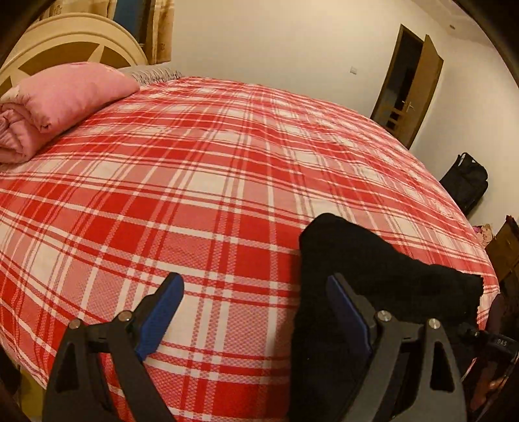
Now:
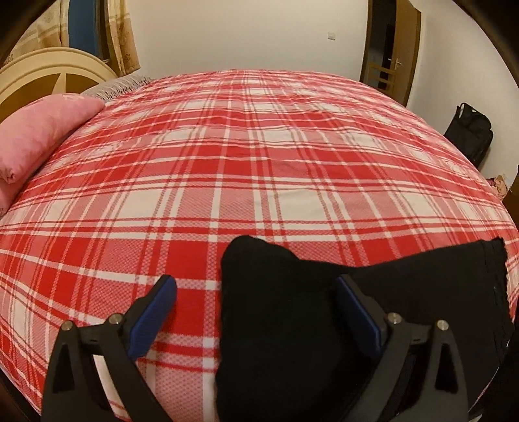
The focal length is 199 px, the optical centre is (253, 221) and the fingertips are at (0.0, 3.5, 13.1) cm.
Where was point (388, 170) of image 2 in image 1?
[386, 199]
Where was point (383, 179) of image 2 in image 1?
[381, 205]
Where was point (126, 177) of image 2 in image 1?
[188, 159]
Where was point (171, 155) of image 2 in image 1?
[226, 151]
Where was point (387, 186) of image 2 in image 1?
[384, 210]
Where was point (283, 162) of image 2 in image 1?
[312, 179]
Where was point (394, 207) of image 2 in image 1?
[388, 224]
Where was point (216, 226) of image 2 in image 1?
[272, 211]
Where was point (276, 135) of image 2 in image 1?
[304, 157]
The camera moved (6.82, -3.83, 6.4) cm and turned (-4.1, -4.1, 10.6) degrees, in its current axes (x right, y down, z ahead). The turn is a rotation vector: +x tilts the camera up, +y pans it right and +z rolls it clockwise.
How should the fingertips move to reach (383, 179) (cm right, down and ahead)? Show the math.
Same point in image 1: (381, 205)
Lens distortion: too large to triangulate
Depth ≈ 22.3 cm
Right of the camera ≈ 17.6 cm
Down from the camera ≈ -5.6 cm
From the fingertips = (right, down, depth) - fingertips = (17.6, -5.6, 22.3) - (0.0, 3.5, 13.1) = (17.6, -9.1, 9.2) cm
Between the fingers? no
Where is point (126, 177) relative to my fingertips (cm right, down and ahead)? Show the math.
Same point in image 1: (188, 159)
Lens distortion: too large to triangulate
Depth ≈ 21.6 cm
Right of the camera ≈ -16.5 cm
Down from the camera ≈ -5.7 cm
From the fingertips = (right, down, depth) - fingertips = (-16.5, -5.7, 21.6) - (0.0, 3.5, 13.1) = (-16.5, -9.2, 8.5) cm
Between the fingers? no
